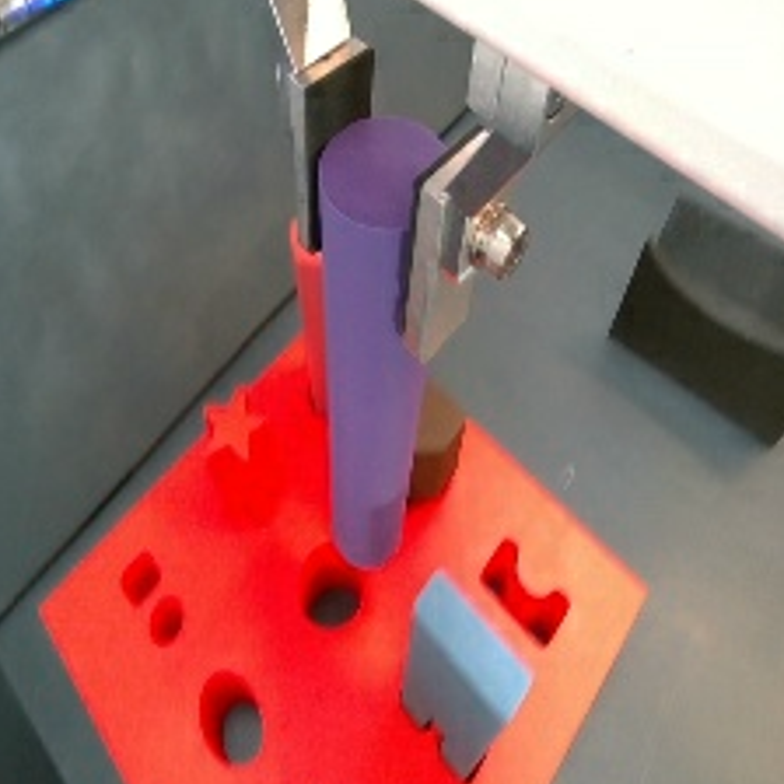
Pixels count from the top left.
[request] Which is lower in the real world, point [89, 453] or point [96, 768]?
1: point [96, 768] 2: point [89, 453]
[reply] 1
